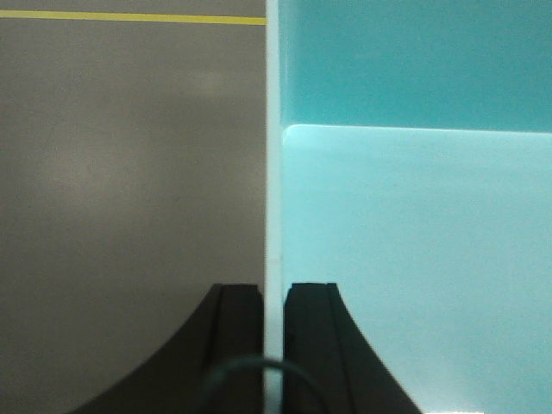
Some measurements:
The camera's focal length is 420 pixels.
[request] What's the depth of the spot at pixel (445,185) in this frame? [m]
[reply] 0.316 m
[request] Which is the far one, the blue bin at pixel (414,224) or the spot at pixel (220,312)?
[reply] the blue bin at pixel (414,224)
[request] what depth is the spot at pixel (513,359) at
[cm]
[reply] 19.3 cm
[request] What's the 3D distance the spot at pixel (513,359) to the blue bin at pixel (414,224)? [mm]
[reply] 90 mm
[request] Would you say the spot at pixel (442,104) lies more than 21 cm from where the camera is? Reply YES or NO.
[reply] YES
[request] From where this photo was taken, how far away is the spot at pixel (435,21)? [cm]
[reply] 20.0 cm
